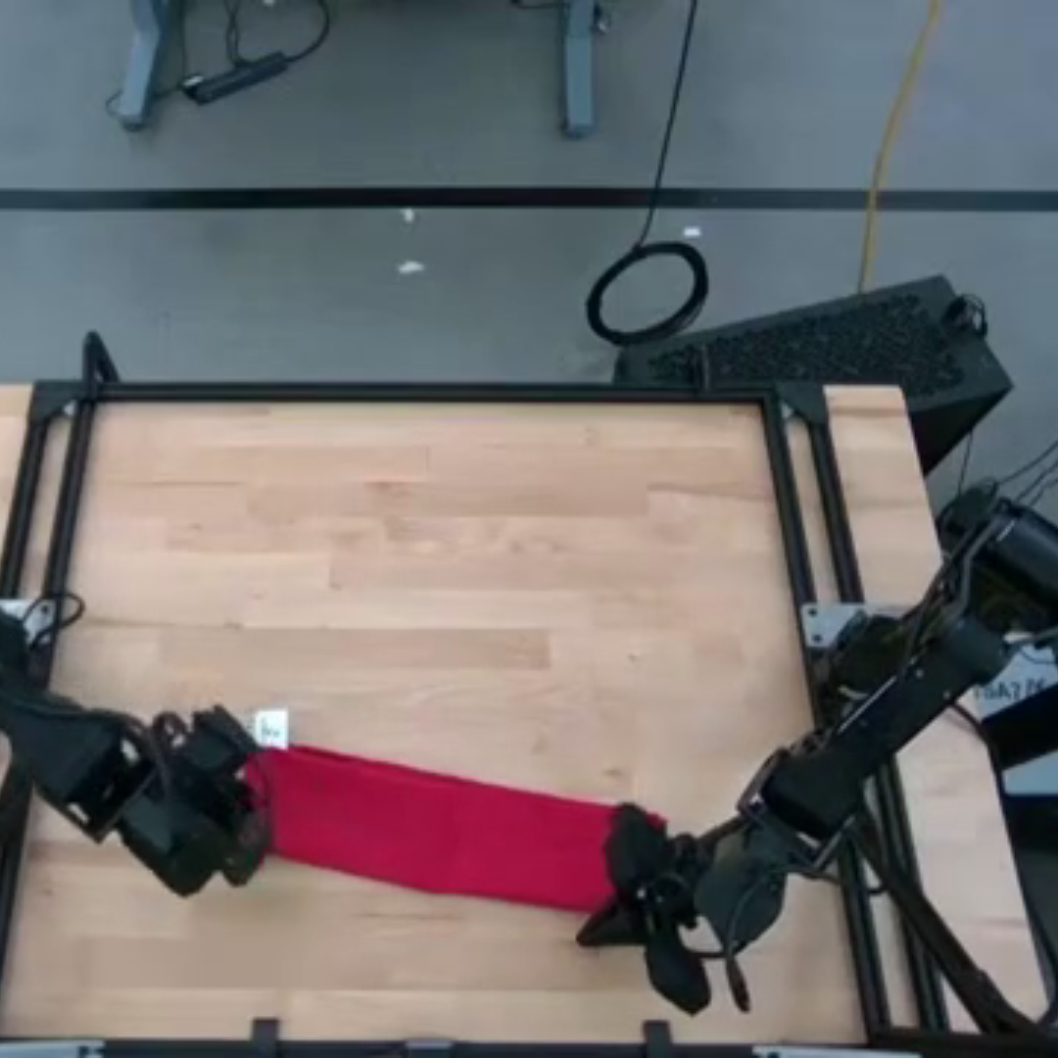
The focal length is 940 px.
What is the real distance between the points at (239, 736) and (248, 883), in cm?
12.5
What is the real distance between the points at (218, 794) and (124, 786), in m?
0.114
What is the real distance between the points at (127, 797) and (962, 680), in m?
0.623
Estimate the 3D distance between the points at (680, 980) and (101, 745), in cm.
48.9
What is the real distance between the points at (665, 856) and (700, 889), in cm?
3.7
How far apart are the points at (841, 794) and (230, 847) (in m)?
0.506
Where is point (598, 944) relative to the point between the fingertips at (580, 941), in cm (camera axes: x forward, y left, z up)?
-1.1, -1.4, 0.2
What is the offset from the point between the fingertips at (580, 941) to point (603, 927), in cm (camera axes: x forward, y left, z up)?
-2.3, -1.7, 2.3
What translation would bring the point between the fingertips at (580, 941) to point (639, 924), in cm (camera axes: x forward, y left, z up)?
-5.1, -4.2, 3.8
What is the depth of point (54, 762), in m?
0.696
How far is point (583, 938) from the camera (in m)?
0.848
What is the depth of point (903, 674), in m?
0.688
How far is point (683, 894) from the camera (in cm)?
78.3
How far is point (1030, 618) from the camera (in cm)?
69.5
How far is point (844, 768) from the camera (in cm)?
73.2
